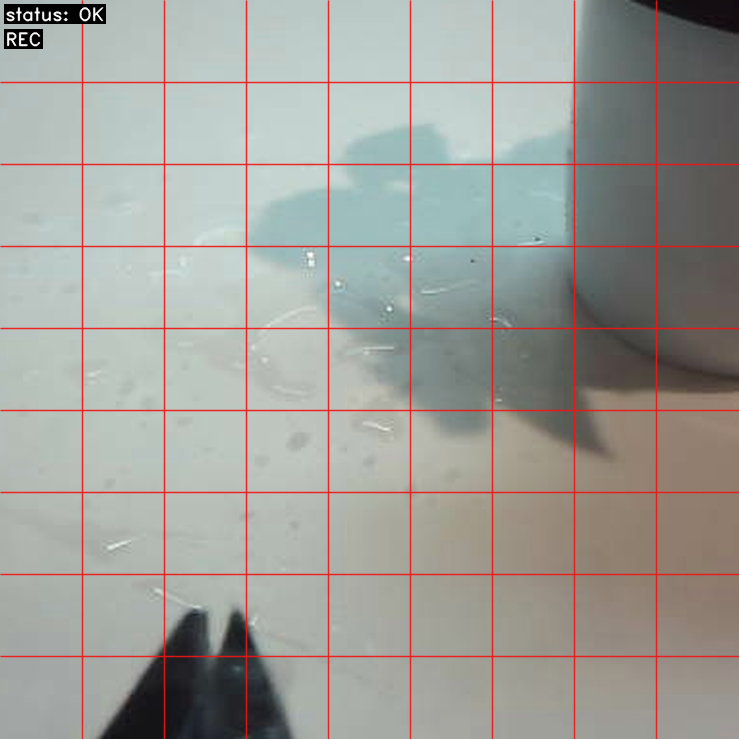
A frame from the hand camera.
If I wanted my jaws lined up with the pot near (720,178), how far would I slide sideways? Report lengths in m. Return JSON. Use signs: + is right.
{"right_m": 0.119}

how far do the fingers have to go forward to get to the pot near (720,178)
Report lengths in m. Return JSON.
{"answer_m": 0.157}

